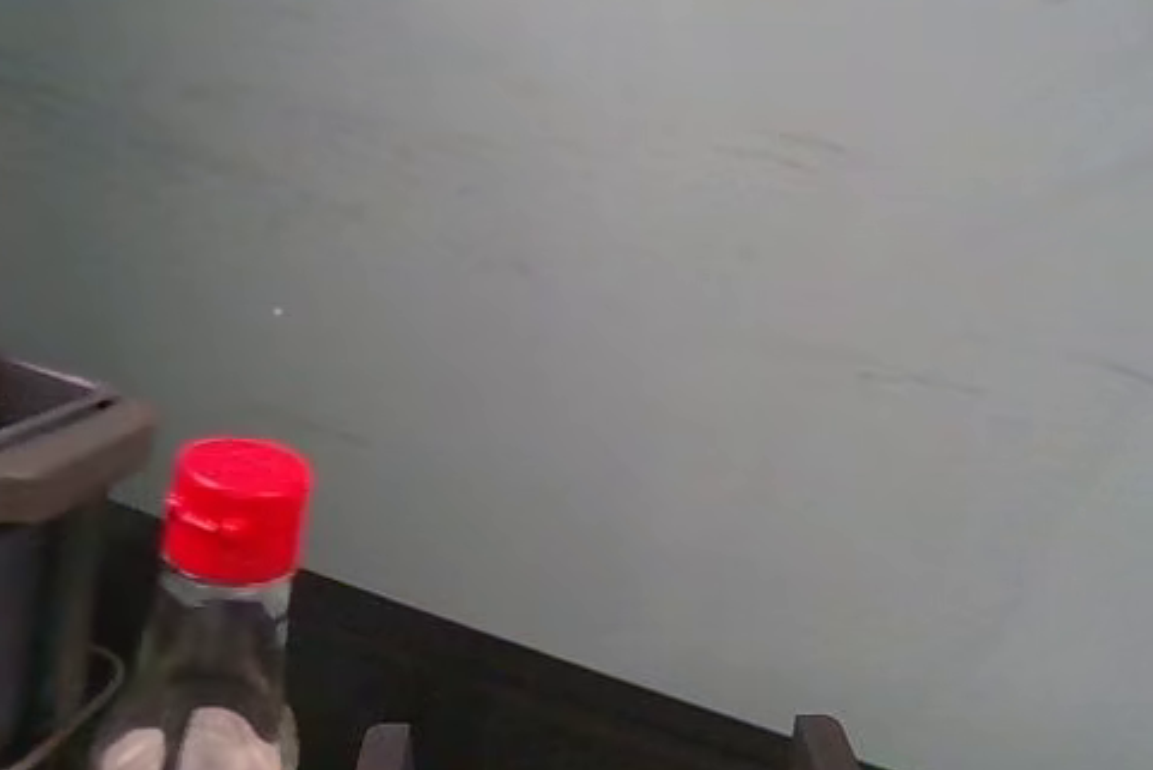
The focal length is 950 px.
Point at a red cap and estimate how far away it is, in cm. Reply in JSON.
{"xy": [238, 497], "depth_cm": 19.6}
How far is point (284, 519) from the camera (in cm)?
20.4
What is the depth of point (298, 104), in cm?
73.8
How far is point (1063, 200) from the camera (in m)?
0.650
